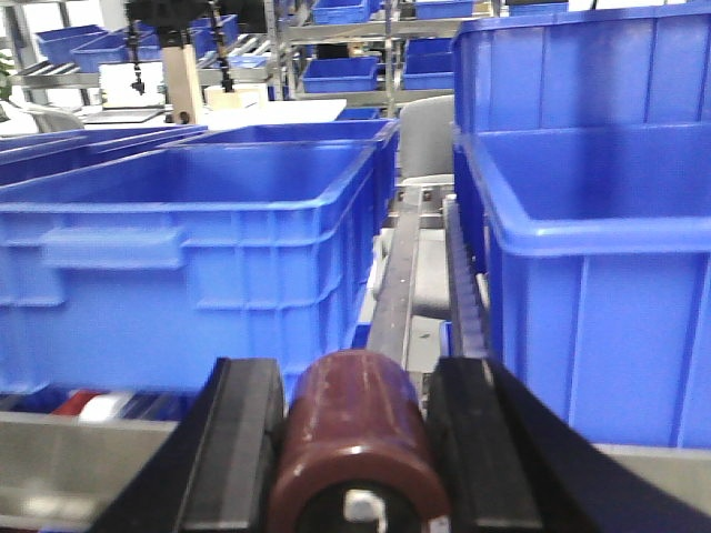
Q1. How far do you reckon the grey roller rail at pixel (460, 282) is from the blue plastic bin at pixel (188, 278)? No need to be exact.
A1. 41 cm

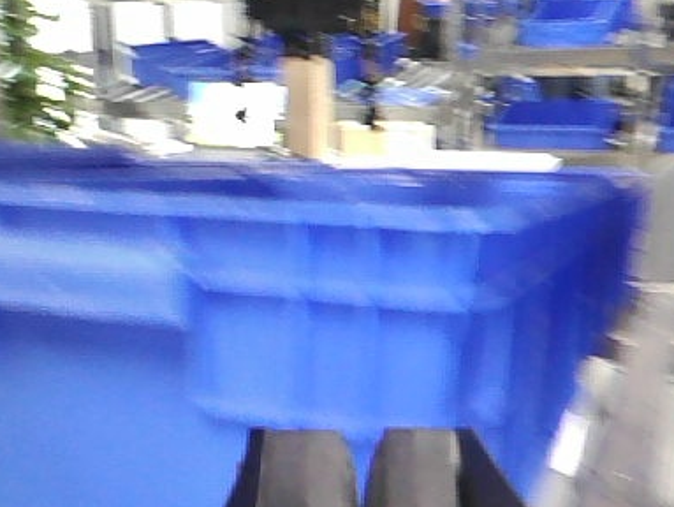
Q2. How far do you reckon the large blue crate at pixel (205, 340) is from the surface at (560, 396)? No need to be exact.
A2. 27 cm

